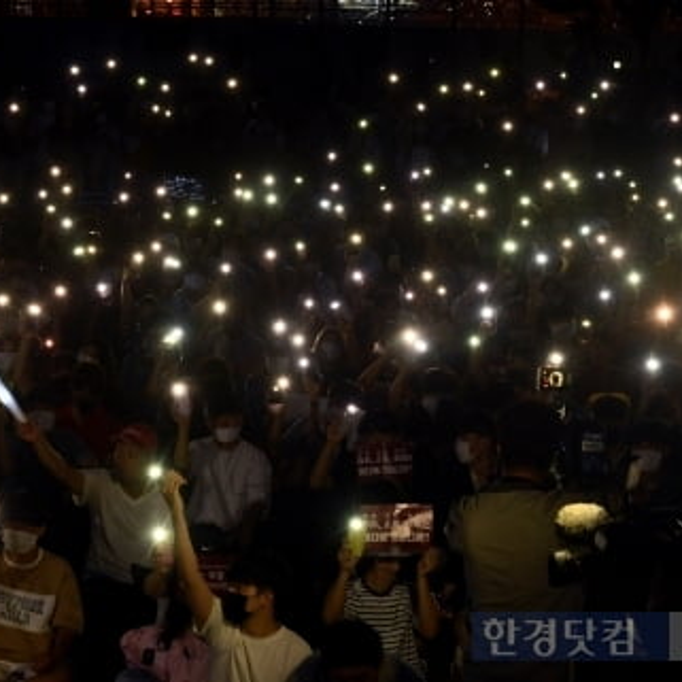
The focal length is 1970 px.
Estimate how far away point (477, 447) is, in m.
8.719
